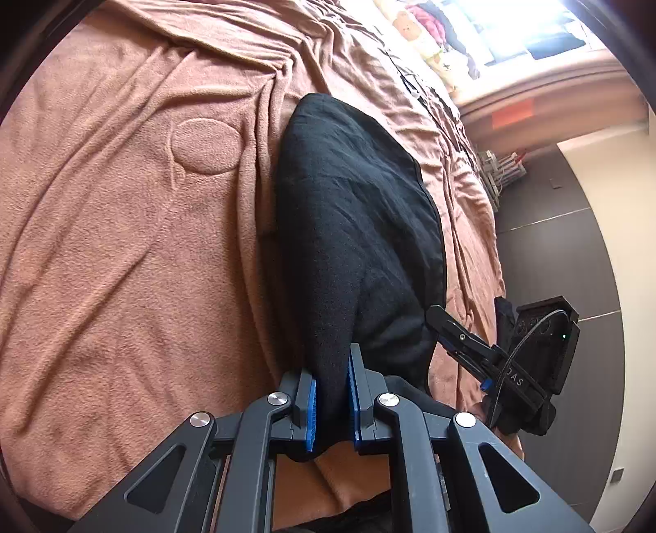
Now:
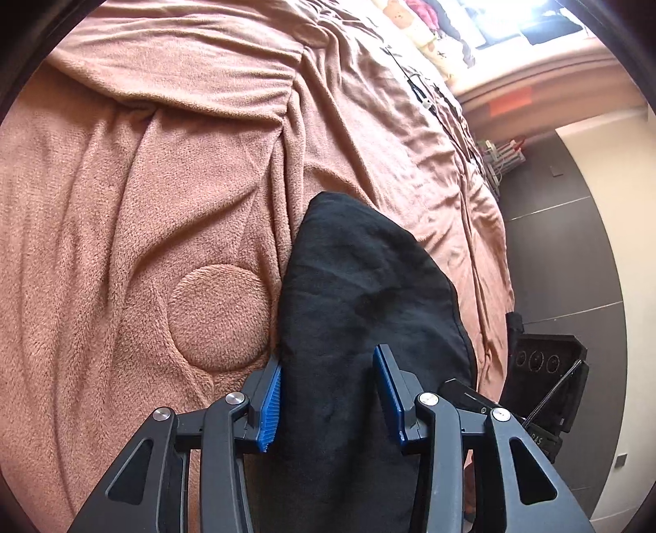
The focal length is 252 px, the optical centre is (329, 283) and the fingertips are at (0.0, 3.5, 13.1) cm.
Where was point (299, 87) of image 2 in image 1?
[295, 58]
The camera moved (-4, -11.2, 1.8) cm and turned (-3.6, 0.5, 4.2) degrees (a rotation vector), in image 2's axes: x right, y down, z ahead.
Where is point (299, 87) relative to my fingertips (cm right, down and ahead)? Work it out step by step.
Same point in image 1: (295, 58)
Lens distortion: too large to triangulate
Depth ≈ 18.6 cm
Right of the camera ≈ -2.9 cm
Down from the camera ≈ -18.8 cm
From the fingertips = (right, down, depth) - fingertips = (-2.9, -18.8, 18.6) - (0.0, 3.5, 13.1) = (-2.9, -22.3, 5.5) cm
Between the fingers? no
